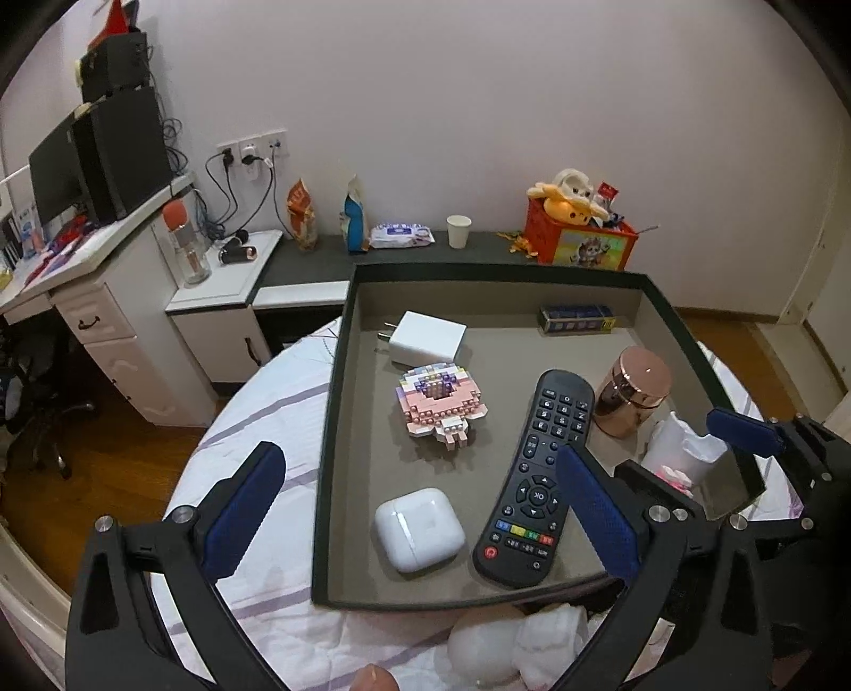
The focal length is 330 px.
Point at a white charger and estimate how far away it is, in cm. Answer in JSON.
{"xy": [428, 338], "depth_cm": 24.1}
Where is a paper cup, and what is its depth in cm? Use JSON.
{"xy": [459, 232], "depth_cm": 94.6}
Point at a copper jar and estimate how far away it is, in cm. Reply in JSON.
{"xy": [633, 391], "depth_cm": 17.5}
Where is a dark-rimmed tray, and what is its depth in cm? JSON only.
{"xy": [330, 426], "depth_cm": 16.2}
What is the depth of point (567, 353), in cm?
26.5
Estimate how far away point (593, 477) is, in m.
0.08
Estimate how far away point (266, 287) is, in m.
0.85
